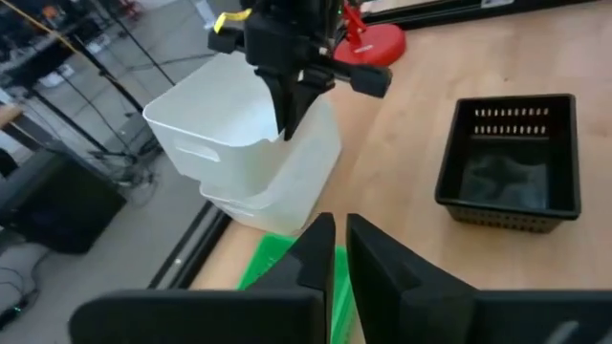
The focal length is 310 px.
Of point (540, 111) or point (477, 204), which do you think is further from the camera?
point (540, 111)

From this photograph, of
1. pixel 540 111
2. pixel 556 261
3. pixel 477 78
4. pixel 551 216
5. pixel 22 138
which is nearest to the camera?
pixel 551 216

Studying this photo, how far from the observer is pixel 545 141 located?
0.359m

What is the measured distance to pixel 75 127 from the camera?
2.313m

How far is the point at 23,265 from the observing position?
2027mm

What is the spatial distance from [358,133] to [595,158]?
0.291 meters

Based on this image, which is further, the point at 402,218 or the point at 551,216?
the point at 402,218

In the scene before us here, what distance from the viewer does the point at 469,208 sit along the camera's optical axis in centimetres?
29.7

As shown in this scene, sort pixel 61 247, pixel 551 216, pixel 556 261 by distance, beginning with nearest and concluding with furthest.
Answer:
pixel 551 216, pixel 556 261, pixel 61 247

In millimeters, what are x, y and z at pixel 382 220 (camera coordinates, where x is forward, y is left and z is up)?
(383, -92, -56)

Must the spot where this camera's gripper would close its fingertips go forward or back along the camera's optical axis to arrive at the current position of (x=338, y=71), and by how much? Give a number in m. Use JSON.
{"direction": "forward", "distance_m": 0.179}

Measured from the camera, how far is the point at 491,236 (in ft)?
1.053

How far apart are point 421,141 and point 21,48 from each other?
101.18 inches

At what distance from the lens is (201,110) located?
1.318 feet

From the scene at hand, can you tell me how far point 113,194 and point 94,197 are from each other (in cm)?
11.8

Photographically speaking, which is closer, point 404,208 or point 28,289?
point 404,208

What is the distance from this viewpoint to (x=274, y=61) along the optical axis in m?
0.256

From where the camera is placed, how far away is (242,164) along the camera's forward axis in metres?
0.309

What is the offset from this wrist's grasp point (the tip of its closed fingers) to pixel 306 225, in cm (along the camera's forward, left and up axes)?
(31.3, 1.3, -5.0)

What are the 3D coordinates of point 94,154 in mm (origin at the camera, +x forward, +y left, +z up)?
(2493, 1740, 167)

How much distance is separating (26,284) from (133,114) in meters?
1.496

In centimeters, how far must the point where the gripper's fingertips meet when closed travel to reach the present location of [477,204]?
23.5

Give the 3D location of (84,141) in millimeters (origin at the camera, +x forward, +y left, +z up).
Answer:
(2424, 1769, 261)

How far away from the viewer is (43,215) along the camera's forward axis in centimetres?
171.9

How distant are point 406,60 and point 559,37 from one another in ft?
0.753

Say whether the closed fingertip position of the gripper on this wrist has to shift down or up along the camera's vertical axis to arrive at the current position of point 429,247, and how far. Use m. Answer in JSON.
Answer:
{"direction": "down", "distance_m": 0.061}
